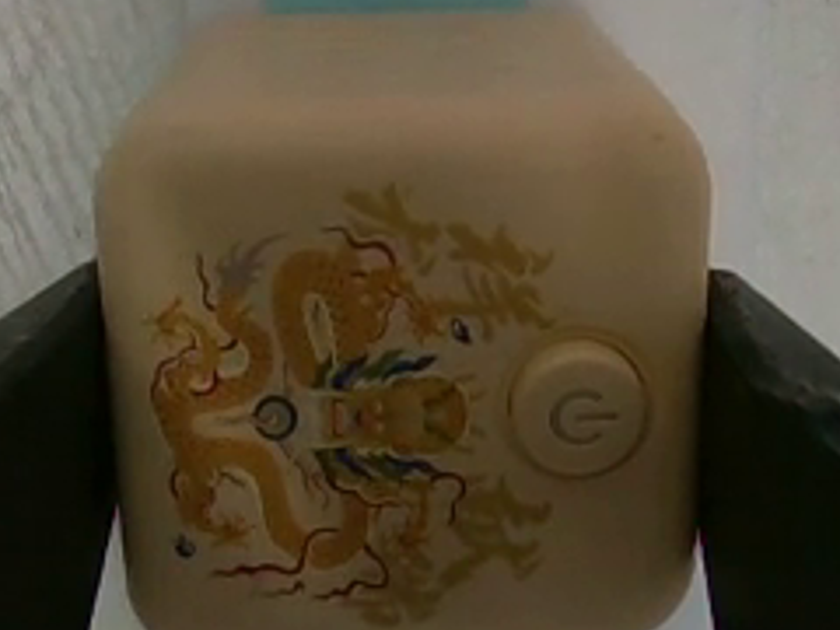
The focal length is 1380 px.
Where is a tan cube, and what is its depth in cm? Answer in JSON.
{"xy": [404, 246], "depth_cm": 12.3}
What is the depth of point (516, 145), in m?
0.123
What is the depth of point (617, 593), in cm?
13.4
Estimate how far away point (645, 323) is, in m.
0.127
